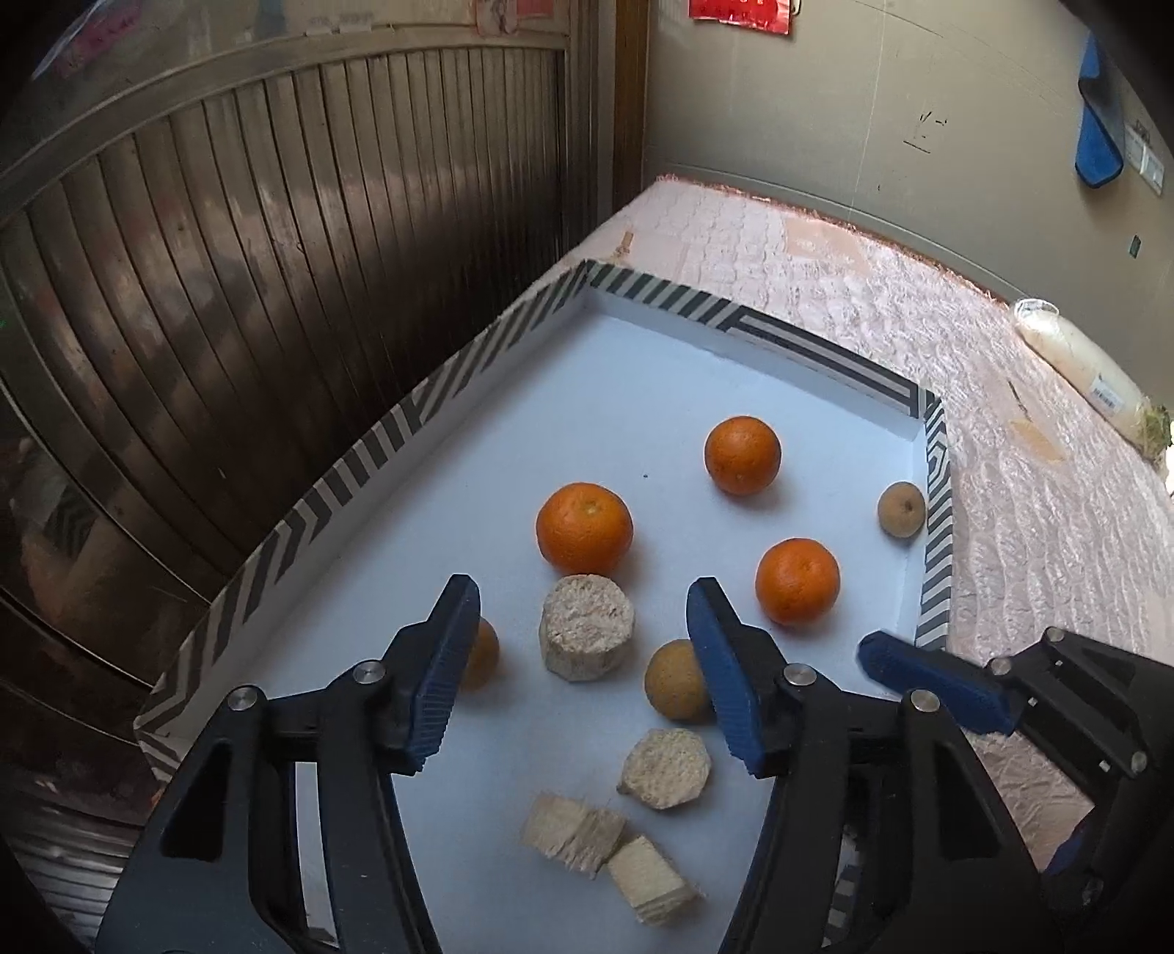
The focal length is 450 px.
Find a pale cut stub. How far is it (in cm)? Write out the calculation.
Pixel: (588, 617)
Edges: (541, 621), (631, 636)
Size in pixels = √((631 - 541)² + (636 - 621)²) = 91 px
True size ≈ 2.8 cm
Depth = focal length · true size / size in pixels = 450 · 2.8 / 91 = 13.8 cm
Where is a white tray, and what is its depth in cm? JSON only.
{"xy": [609, 389], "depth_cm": 22.5}
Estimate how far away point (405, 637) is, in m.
0.088
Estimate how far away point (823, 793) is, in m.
0.046
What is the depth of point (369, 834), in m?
0.040
